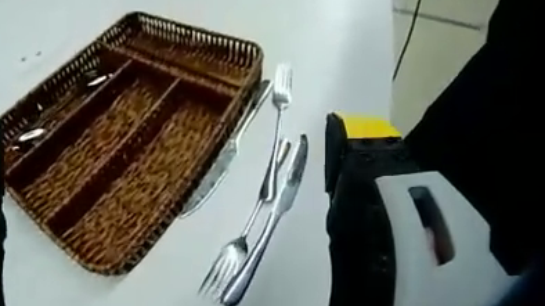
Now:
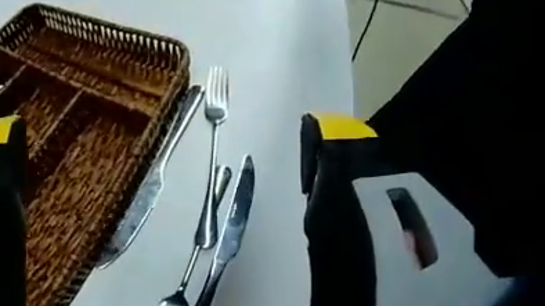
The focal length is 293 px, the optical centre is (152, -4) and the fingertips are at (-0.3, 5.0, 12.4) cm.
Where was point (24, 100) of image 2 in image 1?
[126, 87]
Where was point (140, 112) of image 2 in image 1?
[226, 96]
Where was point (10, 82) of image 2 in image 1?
[118, 72]
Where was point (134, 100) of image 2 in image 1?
[219, 88]
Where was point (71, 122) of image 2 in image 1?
[168, 103]
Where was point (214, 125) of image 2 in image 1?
[279, 109]
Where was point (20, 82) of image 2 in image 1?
[126, 72]
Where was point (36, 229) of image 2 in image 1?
[133, 185]
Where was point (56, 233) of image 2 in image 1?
[149, 188]
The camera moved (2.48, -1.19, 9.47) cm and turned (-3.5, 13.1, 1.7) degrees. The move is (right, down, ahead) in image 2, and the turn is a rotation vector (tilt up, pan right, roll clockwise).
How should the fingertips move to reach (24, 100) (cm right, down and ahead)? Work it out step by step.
Same point in image 1: (126, 87)
Lens distortion: too large to triangulate
Depth: about 31.0 cm
Right of the camera: about -15.4 cm
Down from the camera: about 12.5 cm
Offset = (right, down, depth) - fingertips = (-15.4, 12.5, 31.0) - (-0.3, 5.0, 12.4) = (-15.1, 7.5, 18.6) cm
Between the fingers? no
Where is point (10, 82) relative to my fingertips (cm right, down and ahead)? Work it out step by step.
Same point in image 1: (118, 72)
Lens distortion: too large to triangulate
Depth: about 29.6 cm
Right of the camera: about -16.3 cm
Down from the camera: about 9.9 cm
Offset = (right, down, depth) - fingertips = (-16.3, 9.9, 29.6) - (-0.3, 5.0, 12.4) = (-16.0, 4.9, 17.2) cm
Between the fingers? no
